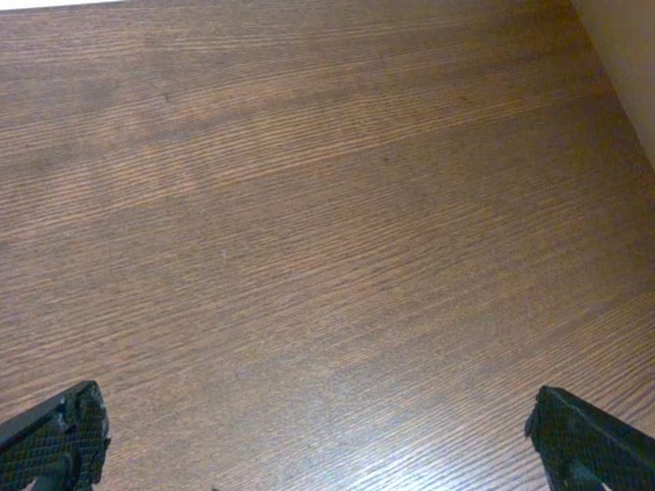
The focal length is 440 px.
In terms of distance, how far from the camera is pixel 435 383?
309 mm

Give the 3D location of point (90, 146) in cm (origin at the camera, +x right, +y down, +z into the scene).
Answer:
(-15.1, -6.3, 27.7)

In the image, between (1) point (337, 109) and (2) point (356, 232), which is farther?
(1) point (337, 109)

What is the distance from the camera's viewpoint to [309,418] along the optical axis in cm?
27.5

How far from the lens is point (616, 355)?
36.7 cm

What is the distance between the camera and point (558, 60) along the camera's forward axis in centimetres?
44.6

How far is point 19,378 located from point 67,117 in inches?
6.28

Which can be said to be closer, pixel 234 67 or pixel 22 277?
pixel 22 277

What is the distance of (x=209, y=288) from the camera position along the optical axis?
0.910 ft

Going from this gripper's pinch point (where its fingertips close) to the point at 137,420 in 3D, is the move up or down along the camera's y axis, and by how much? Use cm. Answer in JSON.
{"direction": "down", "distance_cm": 6.4}

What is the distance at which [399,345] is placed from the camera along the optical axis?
30.7 cm

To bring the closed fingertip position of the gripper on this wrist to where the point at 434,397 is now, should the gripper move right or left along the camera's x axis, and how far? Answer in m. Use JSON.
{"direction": "right", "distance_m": 0.076}

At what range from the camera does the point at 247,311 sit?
11.07 inches

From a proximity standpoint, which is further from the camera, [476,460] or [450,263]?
[450,263]

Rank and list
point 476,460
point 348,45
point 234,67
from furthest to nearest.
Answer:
point 348,45 → point 234,67 → point 476,460

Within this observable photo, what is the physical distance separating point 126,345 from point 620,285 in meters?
0.397

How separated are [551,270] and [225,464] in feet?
0.953

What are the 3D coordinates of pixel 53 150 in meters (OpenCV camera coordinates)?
(-0.170, -0.059, 0.269)

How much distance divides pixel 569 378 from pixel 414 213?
17.7 cm

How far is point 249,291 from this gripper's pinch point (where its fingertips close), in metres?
0.196

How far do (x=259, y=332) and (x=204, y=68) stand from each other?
7.56 inches

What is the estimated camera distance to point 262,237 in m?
0.297

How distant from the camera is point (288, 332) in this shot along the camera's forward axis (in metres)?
0.286

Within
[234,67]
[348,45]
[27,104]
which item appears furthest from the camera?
[348,45]

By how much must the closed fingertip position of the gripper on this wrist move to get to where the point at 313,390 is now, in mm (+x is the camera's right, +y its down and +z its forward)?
(-7, 58, 186)

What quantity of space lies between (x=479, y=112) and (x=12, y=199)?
1.179ft

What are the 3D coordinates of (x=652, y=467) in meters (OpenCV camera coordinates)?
(0.046, 0.032, 0.063)
